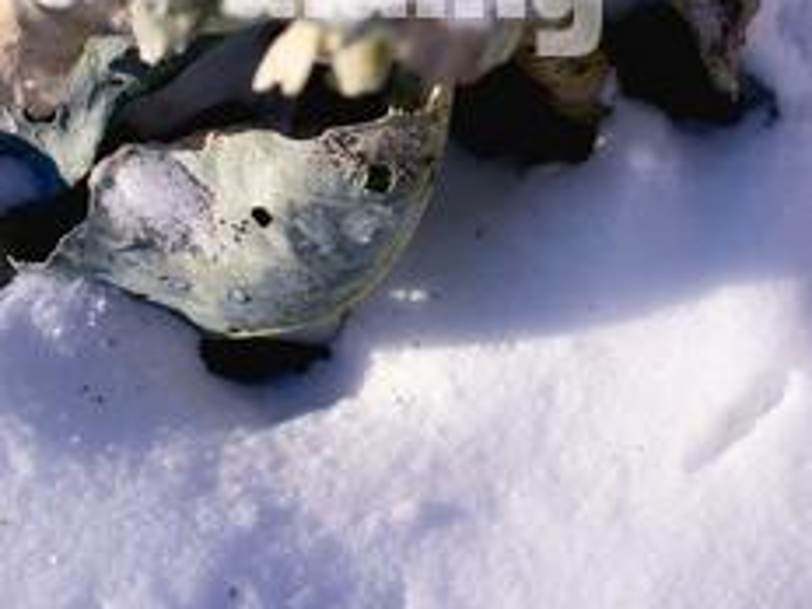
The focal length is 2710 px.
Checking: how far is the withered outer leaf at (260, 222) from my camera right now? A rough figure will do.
It's 1026 mm away.
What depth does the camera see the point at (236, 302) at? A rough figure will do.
The point at (236, 302) sits about 1043 mm away.
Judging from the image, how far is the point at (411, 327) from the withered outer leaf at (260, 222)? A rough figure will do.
Best guess: 78 mm.
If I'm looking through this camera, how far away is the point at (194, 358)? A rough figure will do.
Depth: 1070 mm.
